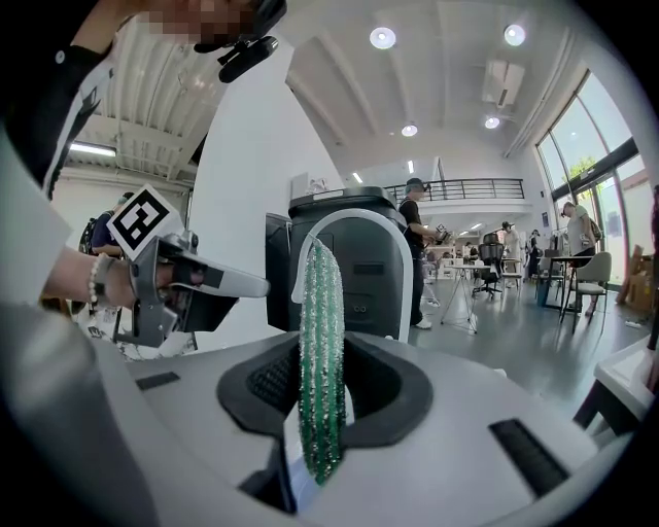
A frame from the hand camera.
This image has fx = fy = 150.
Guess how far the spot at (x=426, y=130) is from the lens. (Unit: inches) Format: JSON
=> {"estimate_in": 139.6}
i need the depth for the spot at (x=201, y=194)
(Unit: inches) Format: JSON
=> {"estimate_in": 15.2}
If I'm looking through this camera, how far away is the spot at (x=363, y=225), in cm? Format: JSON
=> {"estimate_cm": 61.0}
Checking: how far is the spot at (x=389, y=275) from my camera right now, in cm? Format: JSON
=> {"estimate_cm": 58.2}
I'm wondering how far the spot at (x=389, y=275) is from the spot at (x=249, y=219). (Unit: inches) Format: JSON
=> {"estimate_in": 22.8}
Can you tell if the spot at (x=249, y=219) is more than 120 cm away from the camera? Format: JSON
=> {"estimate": false}
